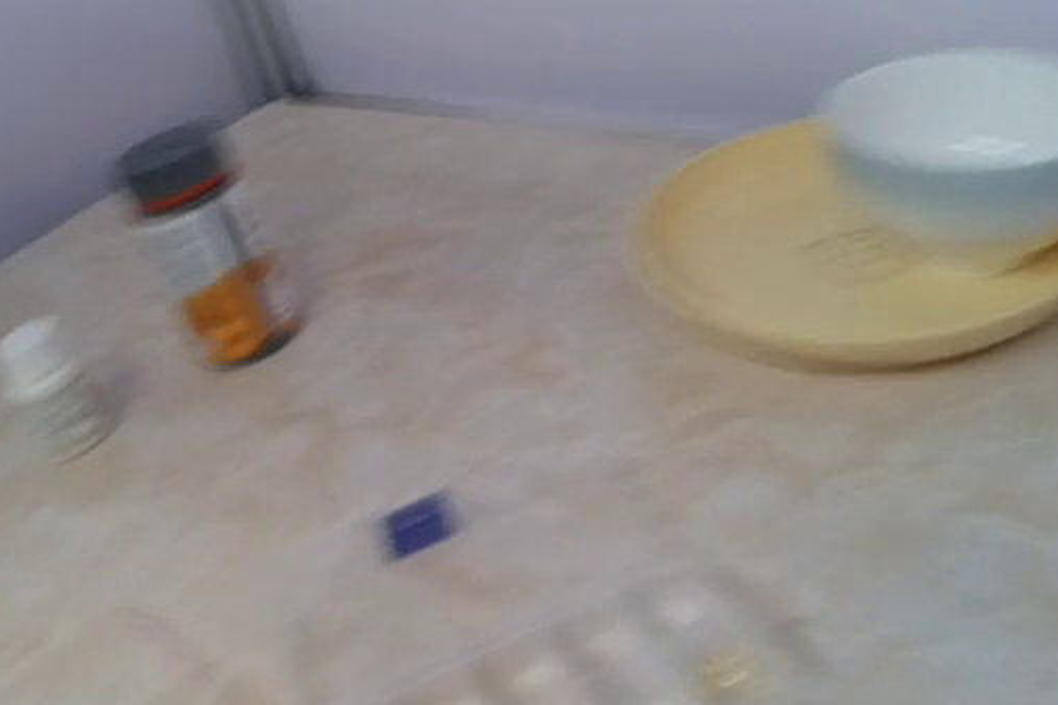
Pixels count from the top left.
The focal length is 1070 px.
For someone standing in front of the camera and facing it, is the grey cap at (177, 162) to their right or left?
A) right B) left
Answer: A
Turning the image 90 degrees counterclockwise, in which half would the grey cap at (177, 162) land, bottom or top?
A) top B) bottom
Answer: B
